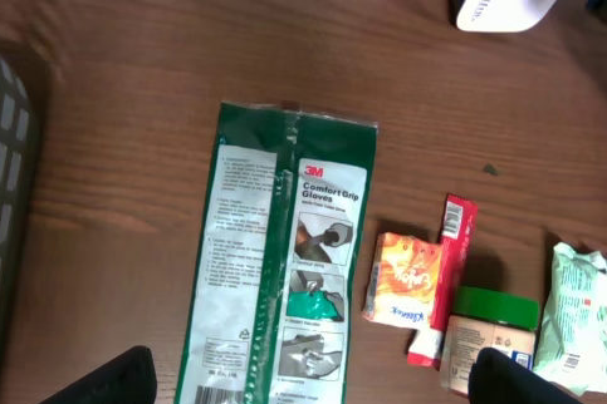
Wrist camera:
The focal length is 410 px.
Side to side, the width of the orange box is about 5.6 centimeters.
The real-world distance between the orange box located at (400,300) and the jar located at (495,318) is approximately 7.2 centimeters.
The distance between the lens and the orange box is 33.3 centimeters.
